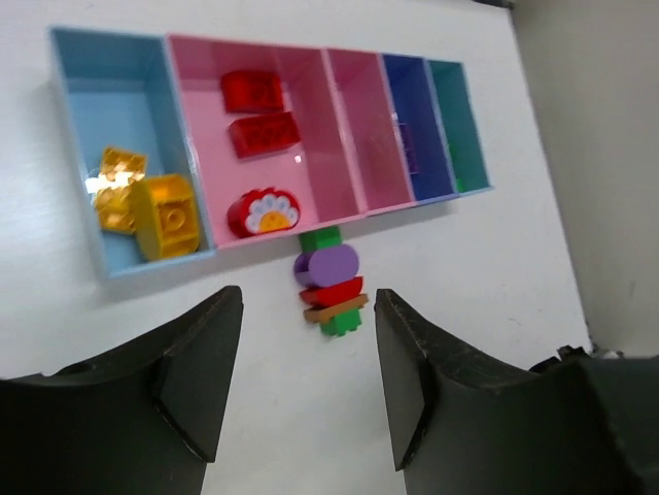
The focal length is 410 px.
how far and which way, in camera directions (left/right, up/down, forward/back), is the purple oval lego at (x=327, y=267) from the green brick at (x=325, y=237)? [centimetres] right 0.2 cm; down 3.0 cm; back 0.4 cm
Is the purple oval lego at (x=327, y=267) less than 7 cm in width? yes
